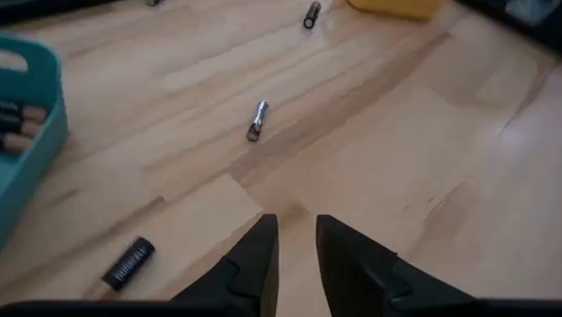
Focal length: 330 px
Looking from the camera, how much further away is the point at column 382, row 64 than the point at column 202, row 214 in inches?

6.8 inches

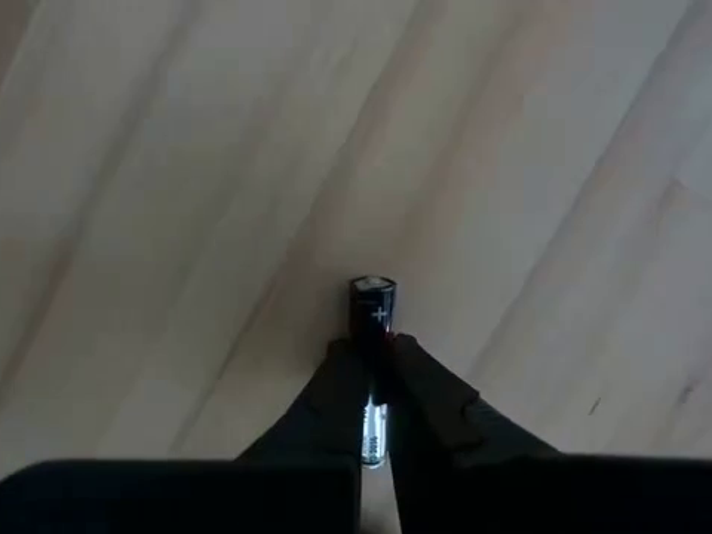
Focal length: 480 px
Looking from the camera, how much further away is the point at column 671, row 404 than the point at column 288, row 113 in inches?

1.7 inches

